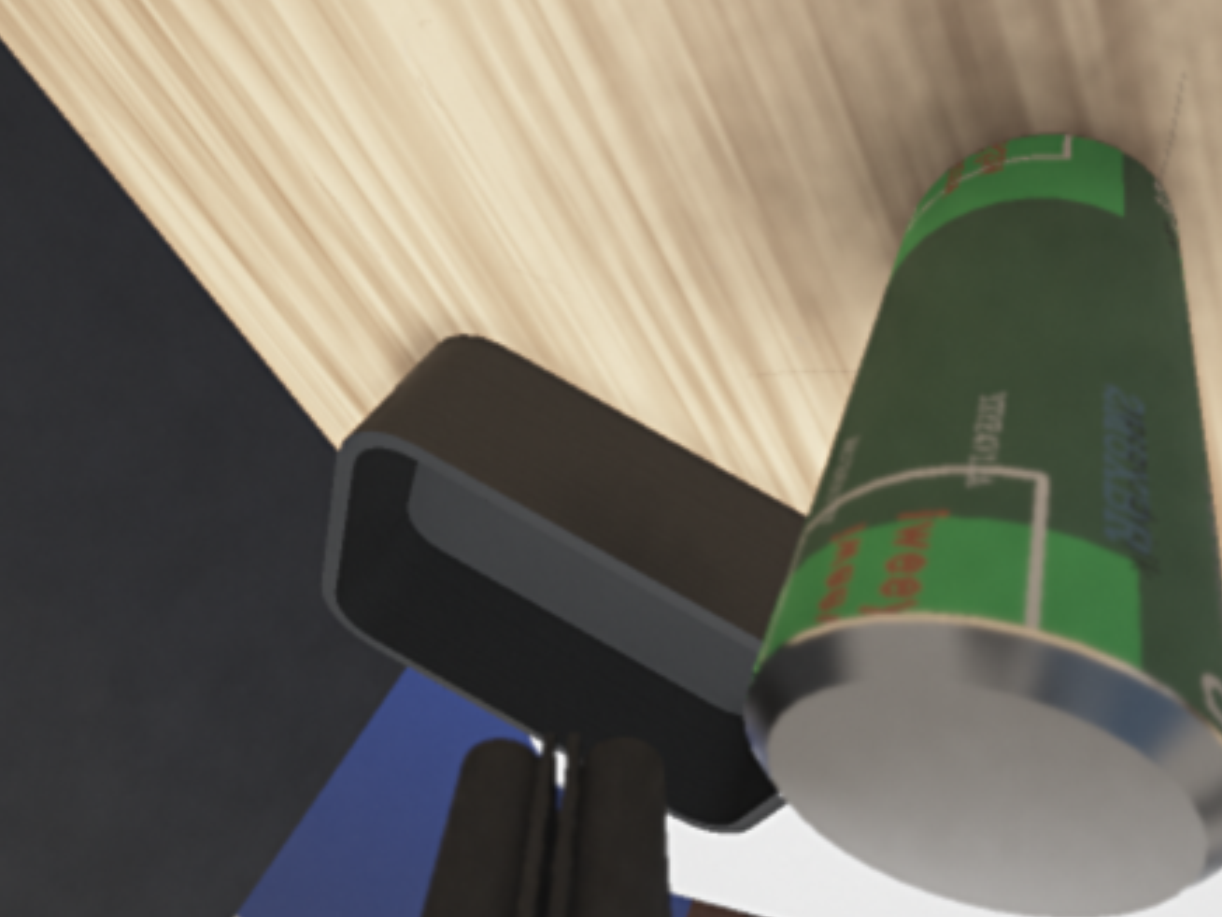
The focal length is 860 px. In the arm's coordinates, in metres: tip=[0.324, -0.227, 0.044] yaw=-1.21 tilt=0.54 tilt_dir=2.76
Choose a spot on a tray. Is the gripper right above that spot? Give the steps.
Tray: pixel (545, 598)
Going straight down, the gripper lands at: (794, 301)
Error right in the image: about -0.079 m
Error up in the image: about -0.153 m
Image right, in the arm's axes = (cos(yaw), sin(yaw)) = (cos(-1.21), sin(-1.21)) = (0.353, -0.936)
Image up, in the arm's axes = (-sin(yaw), cos(yaw)) = (0.936, 0.353)
Move = error right * image right + error up * image up = -0.079 * (0.353, -0.936) + (-0.153) * (0.936, 0.353) = (-0.171, 0.020) m
Goal = tip + move = (0.324, -0.227) + (-0.171, 0.020) = (0.153, -0.207) m
Distance to move = sqrt((-0.171)^2 + 0.020^2) = 0.172 m
Lined up (within 0.02 m)? 0.172 >= 0.02, so no
